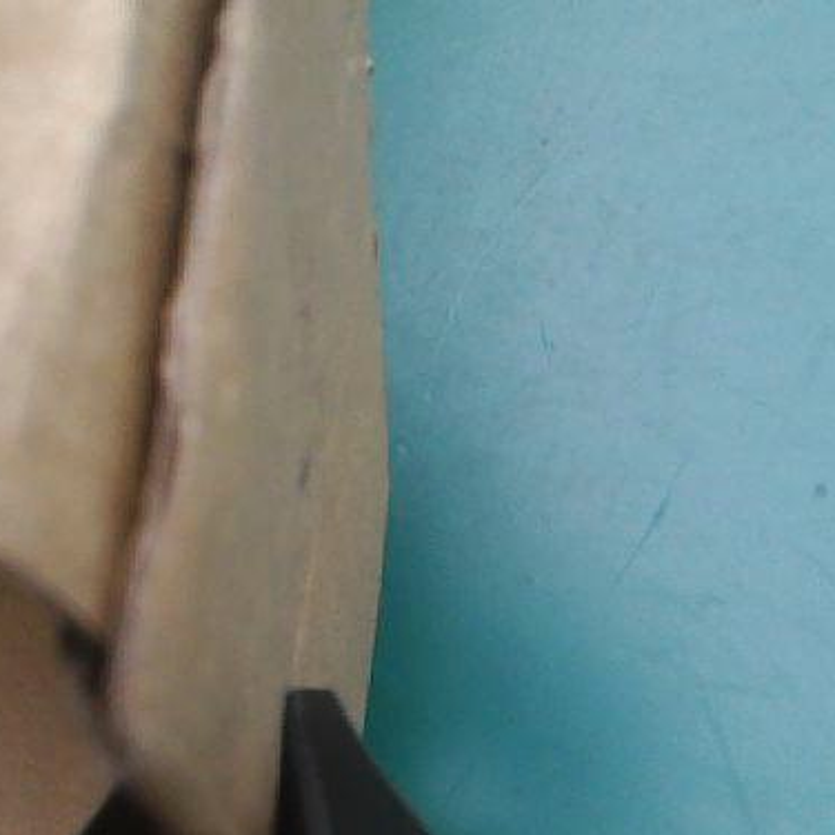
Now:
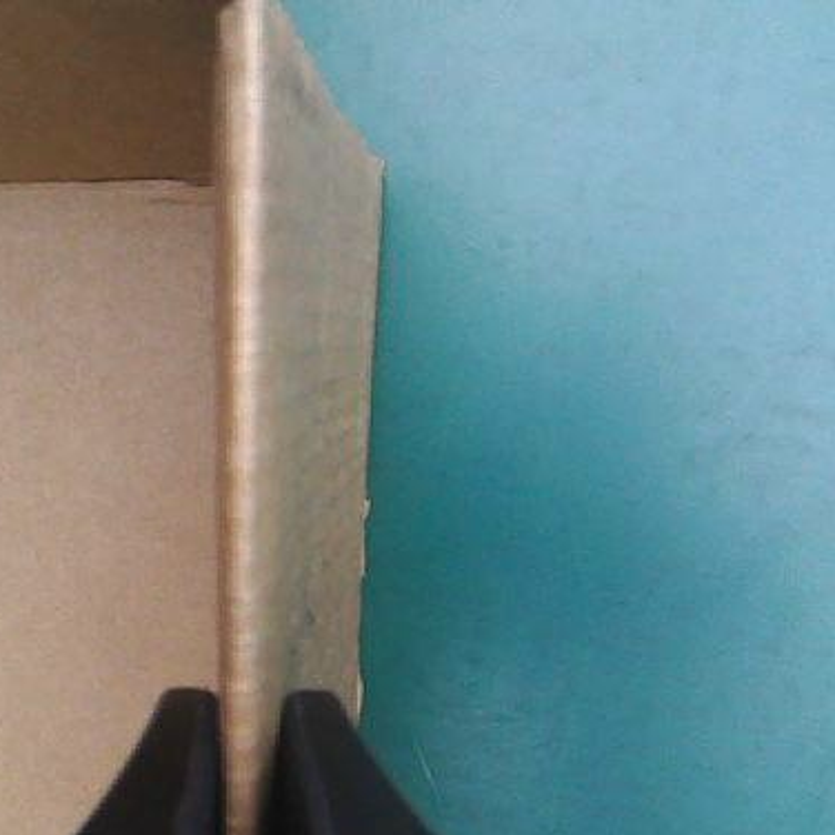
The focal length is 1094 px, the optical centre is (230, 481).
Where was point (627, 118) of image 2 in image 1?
out of view
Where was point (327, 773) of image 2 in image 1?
on the gripper
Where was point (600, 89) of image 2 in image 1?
out of view
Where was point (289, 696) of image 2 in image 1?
on the gripper
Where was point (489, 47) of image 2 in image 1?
out of view
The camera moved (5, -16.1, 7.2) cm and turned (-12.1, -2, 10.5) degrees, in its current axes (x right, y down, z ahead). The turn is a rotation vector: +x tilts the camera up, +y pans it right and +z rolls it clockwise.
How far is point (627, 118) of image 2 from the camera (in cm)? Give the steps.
In image 1: out of view, so can't triangulate
Depth ≈ 17.4 cm
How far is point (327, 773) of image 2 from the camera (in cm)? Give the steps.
In image 1: it moves with the camera, so can't triangulate
Depth ≈ 9.7 cm
